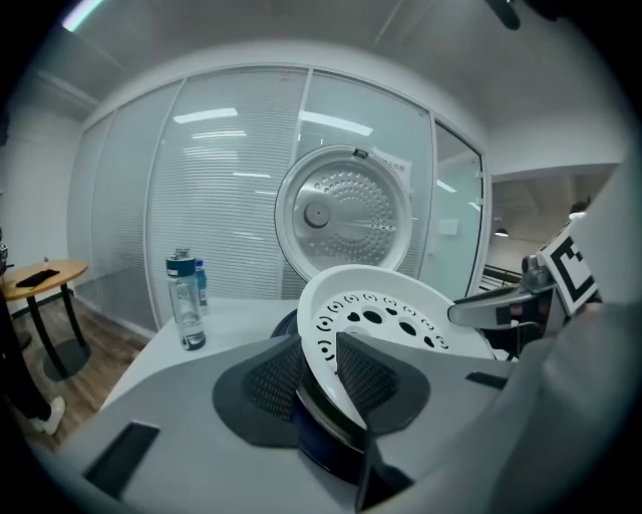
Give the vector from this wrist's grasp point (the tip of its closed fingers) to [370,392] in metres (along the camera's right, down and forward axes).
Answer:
(0.021, 0.021, -0.044)

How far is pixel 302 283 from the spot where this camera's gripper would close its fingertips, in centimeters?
88.4

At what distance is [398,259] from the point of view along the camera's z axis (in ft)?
0.955

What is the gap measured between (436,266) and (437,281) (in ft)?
0.698

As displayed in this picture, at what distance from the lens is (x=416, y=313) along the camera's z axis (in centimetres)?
17.8

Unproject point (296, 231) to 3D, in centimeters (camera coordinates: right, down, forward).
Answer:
(-3.6, -4.4, 24.4)

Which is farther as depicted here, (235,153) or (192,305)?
(235,153)

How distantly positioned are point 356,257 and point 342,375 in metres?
0.211

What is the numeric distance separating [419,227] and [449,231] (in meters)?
0.591

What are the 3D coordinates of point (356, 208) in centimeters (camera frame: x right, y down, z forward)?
(7.0, -9.2, 26.8)

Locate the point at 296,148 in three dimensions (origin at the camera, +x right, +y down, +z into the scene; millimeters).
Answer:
(-137, -682, 817)

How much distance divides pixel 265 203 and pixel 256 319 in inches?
26.12

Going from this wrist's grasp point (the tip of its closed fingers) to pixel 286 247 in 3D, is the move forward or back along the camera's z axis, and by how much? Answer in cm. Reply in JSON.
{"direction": "forward", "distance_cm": 12.2}

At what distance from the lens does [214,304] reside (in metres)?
0.529

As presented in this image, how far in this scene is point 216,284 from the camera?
0.884 meters

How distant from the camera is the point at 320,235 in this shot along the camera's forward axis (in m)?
0.256

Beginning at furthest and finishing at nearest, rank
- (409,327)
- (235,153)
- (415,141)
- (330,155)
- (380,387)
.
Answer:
1. (415,141)
2. (235,153)
3. (330,155)
4. (409,327)
5. (380,387)

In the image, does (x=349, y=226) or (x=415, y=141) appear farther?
(x=415, y=141)

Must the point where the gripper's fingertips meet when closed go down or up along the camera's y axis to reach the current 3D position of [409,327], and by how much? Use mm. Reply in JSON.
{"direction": "down", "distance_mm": 33}

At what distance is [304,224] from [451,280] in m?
2.078

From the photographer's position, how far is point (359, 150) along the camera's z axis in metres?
0.239

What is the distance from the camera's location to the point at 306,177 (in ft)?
0.767

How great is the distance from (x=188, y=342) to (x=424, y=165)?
165.3 centimetres

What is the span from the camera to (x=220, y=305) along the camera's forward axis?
0.530 m

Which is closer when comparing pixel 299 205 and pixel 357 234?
pixel 299 205

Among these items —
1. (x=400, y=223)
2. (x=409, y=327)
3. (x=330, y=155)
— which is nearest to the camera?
(x=409, y=327)

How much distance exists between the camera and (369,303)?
0.564 feet
